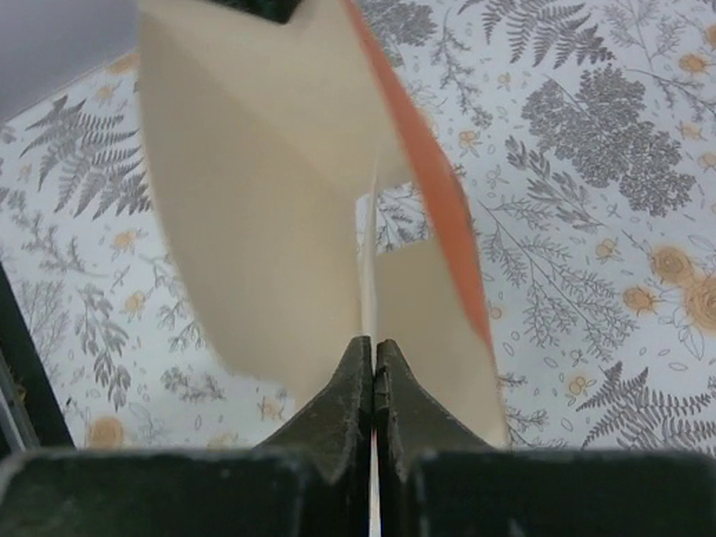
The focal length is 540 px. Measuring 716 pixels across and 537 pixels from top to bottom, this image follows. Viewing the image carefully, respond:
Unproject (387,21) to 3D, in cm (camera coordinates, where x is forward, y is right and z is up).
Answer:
(50.8, 2.7, 22.9)

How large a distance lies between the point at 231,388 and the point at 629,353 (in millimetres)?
298

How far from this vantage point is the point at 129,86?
51.8cm

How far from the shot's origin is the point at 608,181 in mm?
431

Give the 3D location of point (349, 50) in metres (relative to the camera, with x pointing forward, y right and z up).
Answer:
(0.158, -0.002, 0.063)

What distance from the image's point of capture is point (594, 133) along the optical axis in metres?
0.447

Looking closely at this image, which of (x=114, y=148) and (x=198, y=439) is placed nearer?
(x=198, y=439)

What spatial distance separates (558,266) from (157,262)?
325 millimetres

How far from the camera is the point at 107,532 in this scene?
0.031 meters

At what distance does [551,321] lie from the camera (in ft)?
1.316

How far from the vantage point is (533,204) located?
0.433 meters

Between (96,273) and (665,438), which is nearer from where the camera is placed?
(665,438)

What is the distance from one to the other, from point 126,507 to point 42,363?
480mm

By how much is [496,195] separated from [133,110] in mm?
337

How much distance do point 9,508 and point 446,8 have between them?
1.793ft

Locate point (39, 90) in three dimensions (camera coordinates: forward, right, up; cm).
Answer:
(53.7, -30.6, 17.1)

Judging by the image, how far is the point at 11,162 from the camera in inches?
19.94

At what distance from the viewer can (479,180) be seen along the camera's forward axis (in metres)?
0.445

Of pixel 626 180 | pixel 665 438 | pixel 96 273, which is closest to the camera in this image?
pixel 665 438

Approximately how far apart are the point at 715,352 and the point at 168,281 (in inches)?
16.70

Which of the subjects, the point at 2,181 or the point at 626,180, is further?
the point at 2,181

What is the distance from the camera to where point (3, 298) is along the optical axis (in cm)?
46.9

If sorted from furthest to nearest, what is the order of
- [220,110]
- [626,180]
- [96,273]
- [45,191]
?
[45,191] > [96,273] > [626,180] > [220,110]
